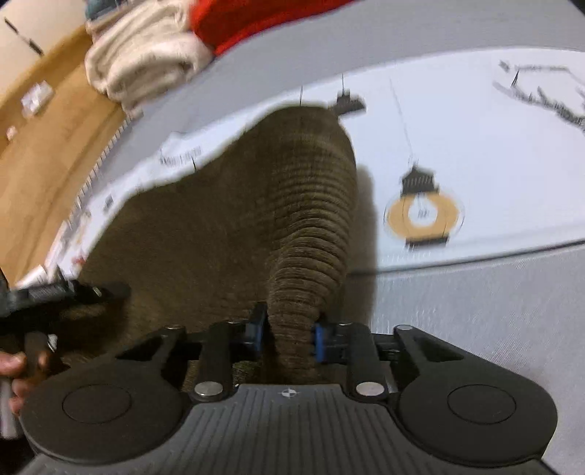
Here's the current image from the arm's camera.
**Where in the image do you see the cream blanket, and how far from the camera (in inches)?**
(146, 58), 25.6 inches

